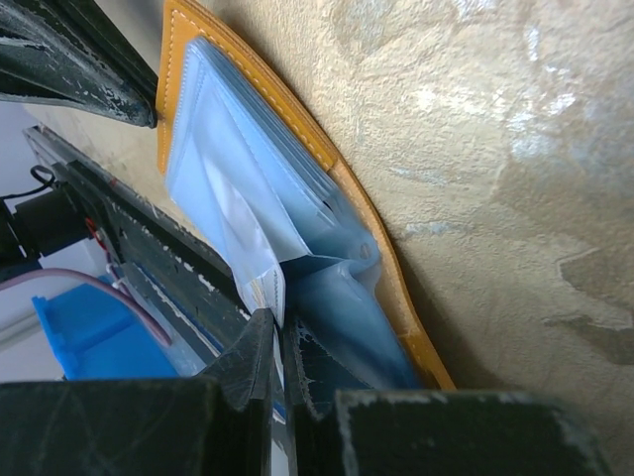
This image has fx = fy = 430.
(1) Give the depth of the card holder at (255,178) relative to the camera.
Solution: 112 mm
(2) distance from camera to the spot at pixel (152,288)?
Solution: 361 mm
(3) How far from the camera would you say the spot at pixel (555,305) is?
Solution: 79 mm
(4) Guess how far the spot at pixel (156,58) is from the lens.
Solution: 155 mm
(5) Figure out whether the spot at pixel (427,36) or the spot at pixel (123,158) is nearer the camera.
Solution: the spot at pixel (427,36)
